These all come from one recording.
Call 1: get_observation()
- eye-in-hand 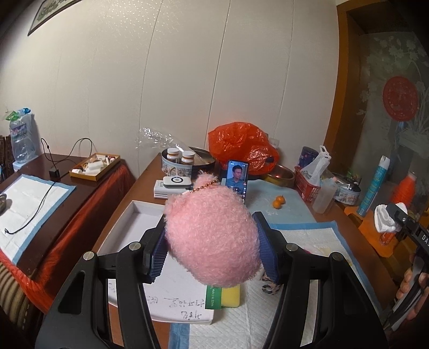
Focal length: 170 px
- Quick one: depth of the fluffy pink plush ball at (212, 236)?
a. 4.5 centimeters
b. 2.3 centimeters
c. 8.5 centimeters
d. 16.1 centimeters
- c.
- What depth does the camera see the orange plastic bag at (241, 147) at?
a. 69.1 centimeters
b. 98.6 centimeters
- a.
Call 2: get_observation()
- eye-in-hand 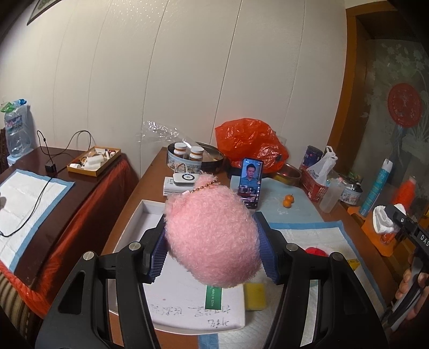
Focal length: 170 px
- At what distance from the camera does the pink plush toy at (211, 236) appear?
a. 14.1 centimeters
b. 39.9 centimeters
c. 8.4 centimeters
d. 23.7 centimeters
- c.
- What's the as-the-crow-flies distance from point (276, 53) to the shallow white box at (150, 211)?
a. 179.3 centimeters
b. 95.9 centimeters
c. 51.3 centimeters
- b.
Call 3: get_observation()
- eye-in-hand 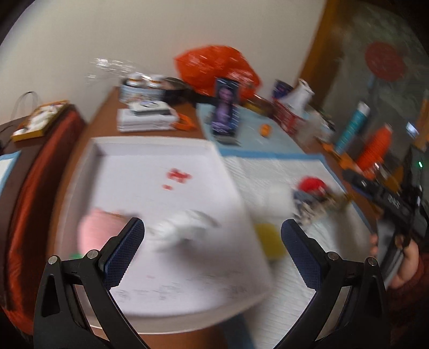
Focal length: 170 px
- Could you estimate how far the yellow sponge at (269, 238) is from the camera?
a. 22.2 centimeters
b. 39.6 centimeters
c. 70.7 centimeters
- a.
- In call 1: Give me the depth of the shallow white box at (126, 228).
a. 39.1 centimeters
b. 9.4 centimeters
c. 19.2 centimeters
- a.
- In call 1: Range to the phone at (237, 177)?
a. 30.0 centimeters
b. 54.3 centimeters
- b.
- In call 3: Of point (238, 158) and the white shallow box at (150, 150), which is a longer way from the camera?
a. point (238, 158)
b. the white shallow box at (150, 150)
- a.
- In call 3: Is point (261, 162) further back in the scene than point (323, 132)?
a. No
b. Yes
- a.
